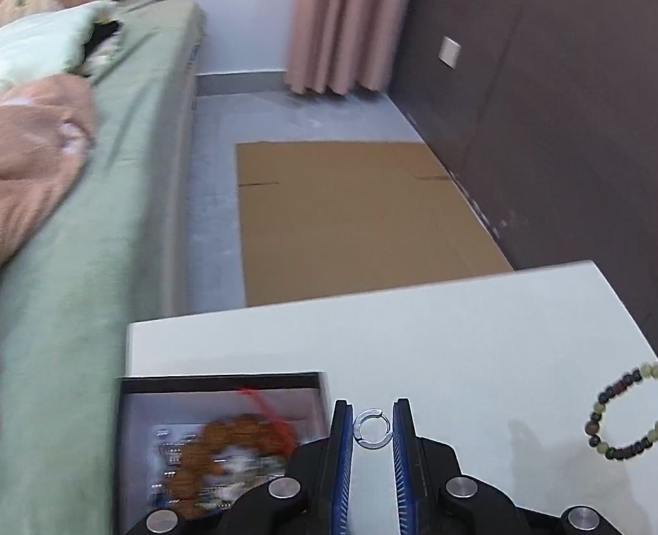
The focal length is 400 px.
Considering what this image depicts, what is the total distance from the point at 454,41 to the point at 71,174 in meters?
1.23

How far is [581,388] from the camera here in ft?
0.85

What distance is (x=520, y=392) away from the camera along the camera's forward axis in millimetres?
256

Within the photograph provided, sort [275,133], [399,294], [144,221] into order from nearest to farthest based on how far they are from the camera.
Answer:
1. [399,294]
2. [144,221]
3. [275,133]

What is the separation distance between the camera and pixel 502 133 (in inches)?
39.29

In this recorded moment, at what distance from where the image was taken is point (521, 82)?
0.88m

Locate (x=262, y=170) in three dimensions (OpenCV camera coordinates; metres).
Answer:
(-0.206, -0.299, 1.188)

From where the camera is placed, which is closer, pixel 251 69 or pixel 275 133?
pixel 275 133

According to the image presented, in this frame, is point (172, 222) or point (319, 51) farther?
point (319, 51)

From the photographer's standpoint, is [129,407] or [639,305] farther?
[639,305]

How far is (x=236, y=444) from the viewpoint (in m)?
0.20

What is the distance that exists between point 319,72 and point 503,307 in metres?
1.41

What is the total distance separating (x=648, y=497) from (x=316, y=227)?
92.4cm

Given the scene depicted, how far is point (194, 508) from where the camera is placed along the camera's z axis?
163 millimetres

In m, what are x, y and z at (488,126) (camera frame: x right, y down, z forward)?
(0.452, -0.423, 1.051)

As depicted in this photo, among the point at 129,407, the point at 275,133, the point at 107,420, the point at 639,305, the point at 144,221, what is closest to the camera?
the point at 129,407

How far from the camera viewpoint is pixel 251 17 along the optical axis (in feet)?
4.44

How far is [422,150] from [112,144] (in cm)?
115.7

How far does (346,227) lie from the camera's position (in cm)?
104.4

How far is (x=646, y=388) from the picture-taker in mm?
260

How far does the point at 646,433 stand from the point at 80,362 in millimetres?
447

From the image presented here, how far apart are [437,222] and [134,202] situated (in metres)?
0.89

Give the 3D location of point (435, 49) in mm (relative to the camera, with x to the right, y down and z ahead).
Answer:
(363, -804, 1261)
